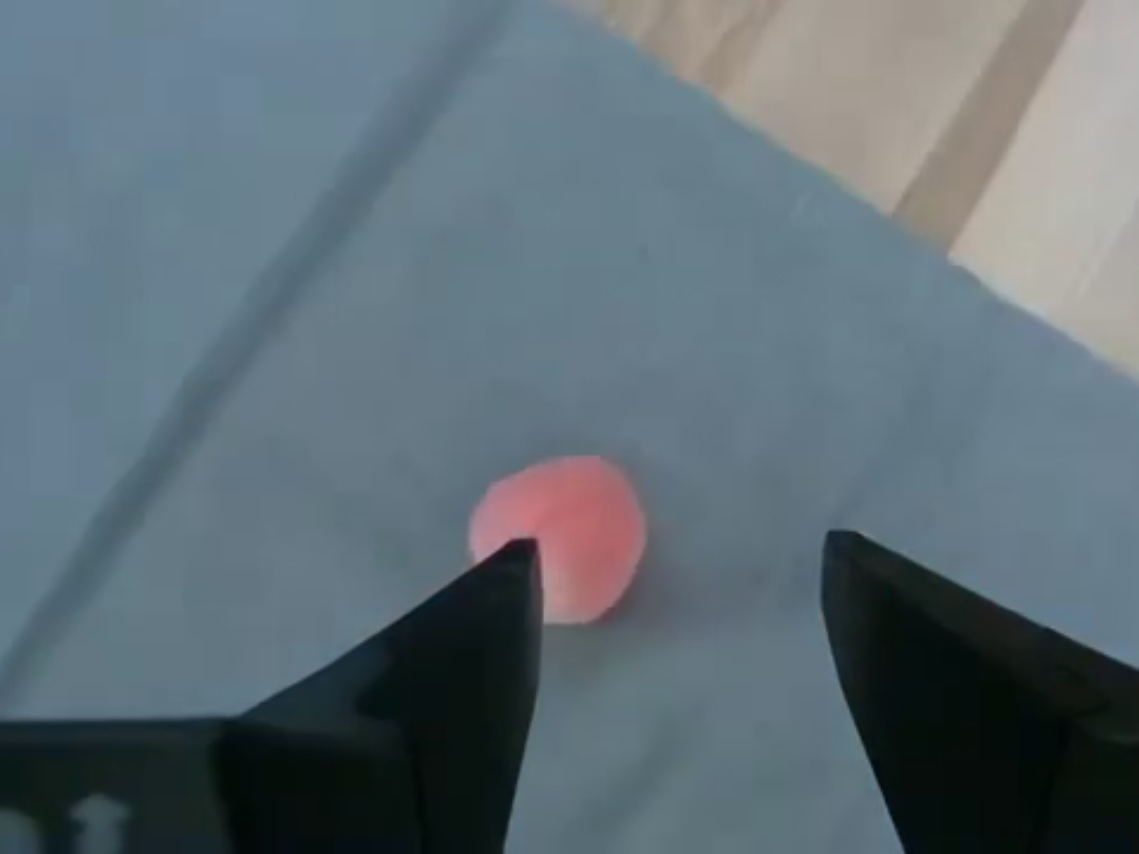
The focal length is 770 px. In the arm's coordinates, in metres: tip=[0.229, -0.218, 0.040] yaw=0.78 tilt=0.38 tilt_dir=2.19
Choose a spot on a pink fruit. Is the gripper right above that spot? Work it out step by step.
Pink fruit: pixel (565, 506)
Going straight down, the gripper lands at: (641, 531)
Offset right in the image: about -0.016 m
Offset up in the image: about 0.006 m
Image right, in the arm's axes = (cos(yaw), sin(yaw)) = (cos(0.78), sin(0.78)) = (0.711, 0.703)
Image up, in the arm's axes = (-sin(yaw), cos(yaw)) = (-0.703, 0.711)
Move = offset right * image right + offset up * image up = -0.016 * (0.711, 0.703) + 0.006 * (-0.703, 0.711) = (-0.016, -0.007) m
Goal = tip + move = (0.229, -0.218) + (-0.016, -0.007) = (0.213, -0.225) m
Length of the move = sqrt((-0.016)^2 + (-0.007)^2) = 0.017 m
Lined up (within 0.02 m)? 0.017 < 0.02, so yes
